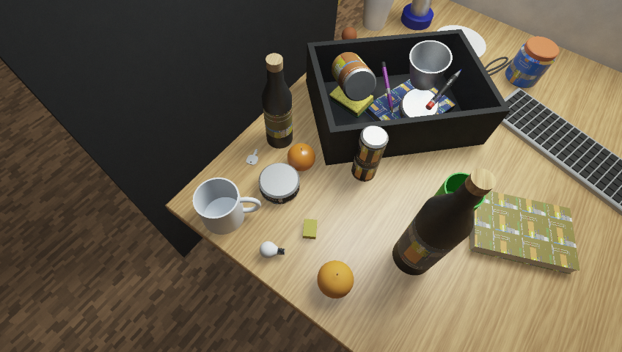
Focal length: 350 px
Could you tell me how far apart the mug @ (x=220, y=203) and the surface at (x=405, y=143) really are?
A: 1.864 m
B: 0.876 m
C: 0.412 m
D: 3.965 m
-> C
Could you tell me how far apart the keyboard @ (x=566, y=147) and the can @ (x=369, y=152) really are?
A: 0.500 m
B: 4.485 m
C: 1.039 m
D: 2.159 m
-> A
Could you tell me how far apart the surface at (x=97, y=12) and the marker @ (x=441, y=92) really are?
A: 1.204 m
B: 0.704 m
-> B
